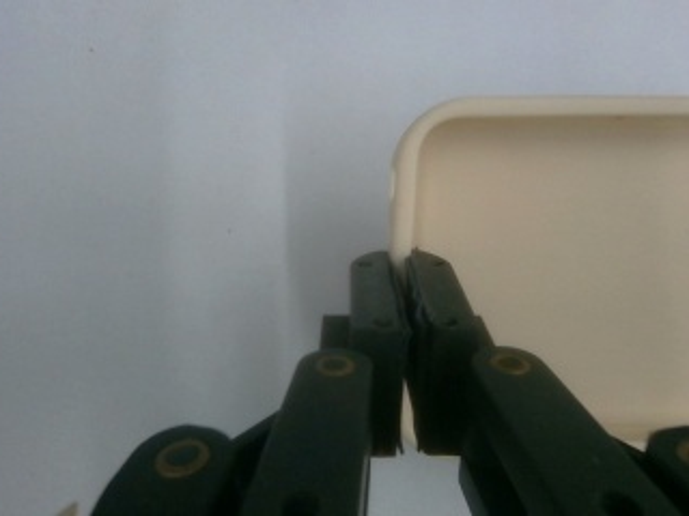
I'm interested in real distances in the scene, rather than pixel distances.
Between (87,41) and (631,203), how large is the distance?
15.2cm

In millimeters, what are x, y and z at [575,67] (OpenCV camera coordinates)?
(88, -72, 175)

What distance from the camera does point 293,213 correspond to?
149 mm

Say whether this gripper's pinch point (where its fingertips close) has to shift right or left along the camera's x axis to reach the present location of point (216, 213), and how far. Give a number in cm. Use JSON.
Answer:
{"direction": "left", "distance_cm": 5.0}

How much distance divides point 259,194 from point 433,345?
0.092m

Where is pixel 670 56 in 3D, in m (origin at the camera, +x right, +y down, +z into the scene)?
(0.132, -0.082, 0.185)

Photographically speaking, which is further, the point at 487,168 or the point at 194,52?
the point at 194,52

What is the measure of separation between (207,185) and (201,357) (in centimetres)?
5.2

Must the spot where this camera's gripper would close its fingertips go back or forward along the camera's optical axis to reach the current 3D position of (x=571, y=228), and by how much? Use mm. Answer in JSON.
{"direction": "back", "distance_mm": 19}

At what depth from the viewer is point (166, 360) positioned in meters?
0.138

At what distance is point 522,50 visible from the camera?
171mm

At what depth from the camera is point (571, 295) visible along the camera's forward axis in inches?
3.78

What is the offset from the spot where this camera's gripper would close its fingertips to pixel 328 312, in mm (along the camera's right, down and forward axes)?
(-16, 9, 37)

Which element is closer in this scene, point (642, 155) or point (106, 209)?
point (642, 155)

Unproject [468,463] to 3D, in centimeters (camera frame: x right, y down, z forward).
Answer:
(1.9, 3.2, 7.3)

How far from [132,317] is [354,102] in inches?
3.82

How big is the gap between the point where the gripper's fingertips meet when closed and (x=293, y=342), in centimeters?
4.7

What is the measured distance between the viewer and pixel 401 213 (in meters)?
0.085

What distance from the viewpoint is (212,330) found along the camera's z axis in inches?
5.58

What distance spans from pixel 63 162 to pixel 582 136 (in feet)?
0.446

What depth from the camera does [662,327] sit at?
0.097 meters

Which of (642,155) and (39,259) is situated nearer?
(642,155)

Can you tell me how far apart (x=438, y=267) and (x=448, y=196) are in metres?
0.015

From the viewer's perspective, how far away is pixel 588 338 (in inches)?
3.85

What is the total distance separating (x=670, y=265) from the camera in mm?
95
